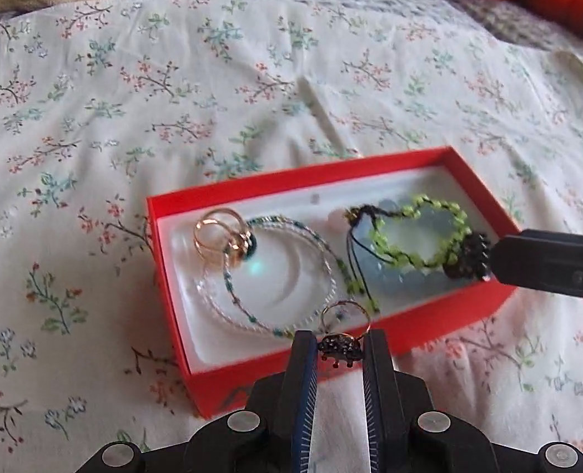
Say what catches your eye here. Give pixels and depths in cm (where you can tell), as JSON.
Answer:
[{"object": "ring", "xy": [341, 352]}, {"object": "green bracelet", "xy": [458, 221]}, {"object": "bed", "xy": [66, 107], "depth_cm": 32.8}, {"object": "box", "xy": [166, 213], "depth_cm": 19.5}]

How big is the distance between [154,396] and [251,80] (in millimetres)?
305

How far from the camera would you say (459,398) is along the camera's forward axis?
0.623 feet

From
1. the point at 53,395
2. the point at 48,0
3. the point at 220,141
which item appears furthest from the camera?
the point at 48,0

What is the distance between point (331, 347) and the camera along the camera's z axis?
0.420 feet

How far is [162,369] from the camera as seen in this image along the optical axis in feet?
0.62

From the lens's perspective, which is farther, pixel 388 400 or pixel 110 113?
pixel 110 113

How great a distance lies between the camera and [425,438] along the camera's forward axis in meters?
0.07

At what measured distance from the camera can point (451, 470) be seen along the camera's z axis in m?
0.06

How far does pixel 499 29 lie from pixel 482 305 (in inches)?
24.27

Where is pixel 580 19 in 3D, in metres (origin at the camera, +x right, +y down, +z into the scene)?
(0.584, -0.460, 0.599)

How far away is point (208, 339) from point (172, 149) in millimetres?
171

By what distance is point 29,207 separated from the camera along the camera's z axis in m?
0.23

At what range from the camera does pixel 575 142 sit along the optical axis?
1.244 ft

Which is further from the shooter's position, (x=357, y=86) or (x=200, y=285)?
(x=357, y=86)

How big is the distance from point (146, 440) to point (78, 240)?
12.6cm

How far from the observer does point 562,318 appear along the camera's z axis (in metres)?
0.22

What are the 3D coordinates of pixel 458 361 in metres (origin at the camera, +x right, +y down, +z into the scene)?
(0.090, 0.070, 0.203)
